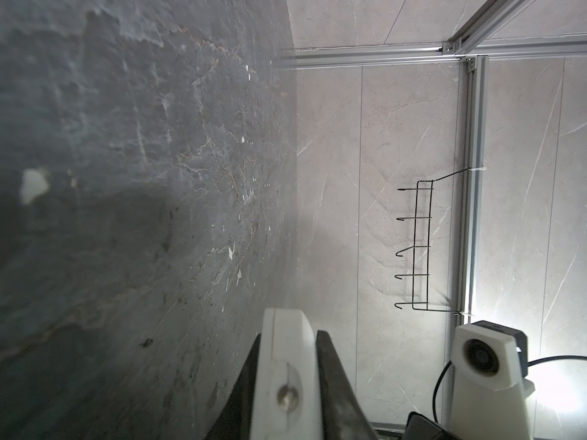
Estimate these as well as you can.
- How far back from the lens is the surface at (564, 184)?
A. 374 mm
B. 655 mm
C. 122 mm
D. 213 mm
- B
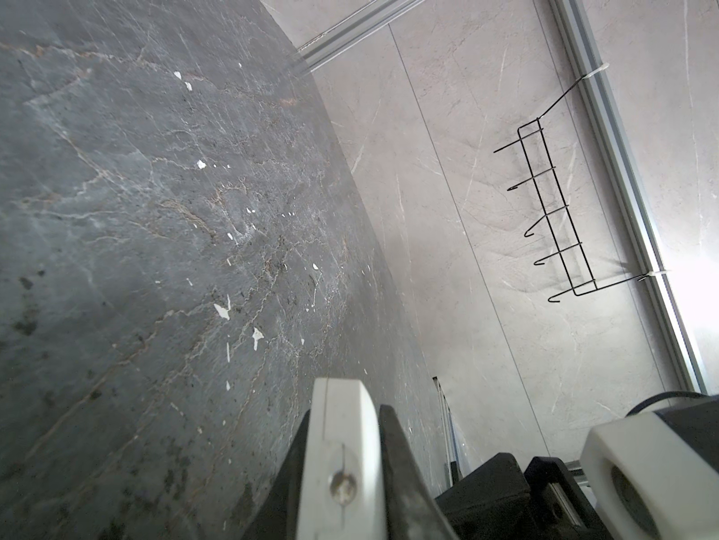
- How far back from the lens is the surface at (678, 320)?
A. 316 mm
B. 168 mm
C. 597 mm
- C
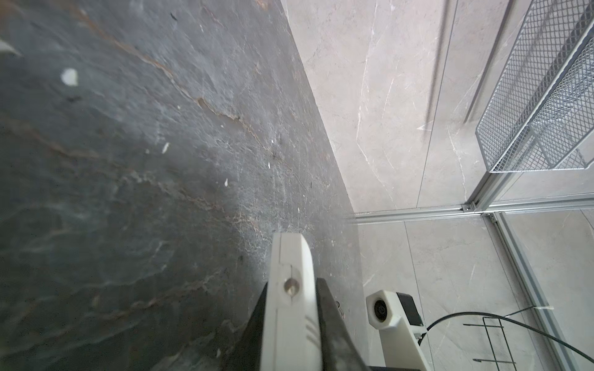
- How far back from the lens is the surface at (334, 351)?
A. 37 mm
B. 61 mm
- B
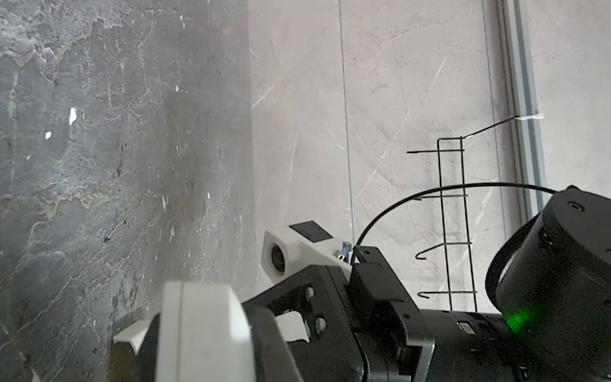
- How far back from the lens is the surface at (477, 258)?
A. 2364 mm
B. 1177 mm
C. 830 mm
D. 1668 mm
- C
